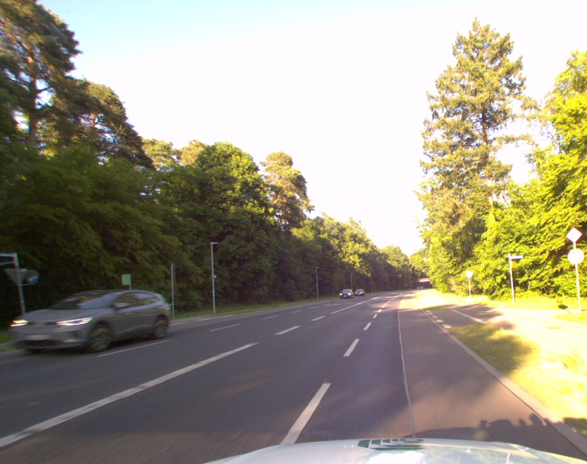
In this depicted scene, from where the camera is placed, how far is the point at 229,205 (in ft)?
129

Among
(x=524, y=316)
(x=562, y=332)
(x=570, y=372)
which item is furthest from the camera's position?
(x=524, y=316)

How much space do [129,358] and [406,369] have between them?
6.50 m

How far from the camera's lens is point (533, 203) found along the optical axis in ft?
95.0

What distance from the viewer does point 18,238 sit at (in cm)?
2672

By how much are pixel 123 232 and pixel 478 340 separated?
2611 centimetres

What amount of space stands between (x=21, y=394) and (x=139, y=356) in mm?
3473

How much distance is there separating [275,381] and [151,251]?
24.6m

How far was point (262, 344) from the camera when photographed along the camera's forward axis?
11.4 metres

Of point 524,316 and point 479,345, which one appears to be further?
point 524,316

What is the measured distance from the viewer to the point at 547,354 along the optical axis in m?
7.31

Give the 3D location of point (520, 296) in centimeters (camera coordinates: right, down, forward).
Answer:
(1725, 467, 2763)

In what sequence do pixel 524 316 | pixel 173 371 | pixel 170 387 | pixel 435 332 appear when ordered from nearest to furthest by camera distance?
pixel 170 387
pixel 173 371
pixel 435 332
pixel 524 316

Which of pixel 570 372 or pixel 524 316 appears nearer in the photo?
pixel 570 372

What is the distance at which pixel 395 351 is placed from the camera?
9.15 meters

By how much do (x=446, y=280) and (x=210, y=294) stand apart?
130 ft

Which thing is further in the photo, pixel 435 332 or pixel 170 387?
pixel 435 332

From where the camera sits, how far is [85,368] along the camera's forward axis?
8.88 m

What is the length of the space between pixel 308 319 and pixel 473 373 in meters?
13.9

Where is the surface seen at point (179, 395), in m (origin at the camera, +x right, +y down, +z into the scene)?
(-1.63, 2.40, 6.23)

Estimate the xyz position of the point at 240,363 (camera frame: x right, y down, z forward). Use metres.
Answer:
(-1.07, 2.74, 8.68)

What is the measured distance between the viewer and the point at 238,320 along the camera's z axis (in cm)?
2163

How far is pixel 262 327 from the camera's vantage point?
55.4ft
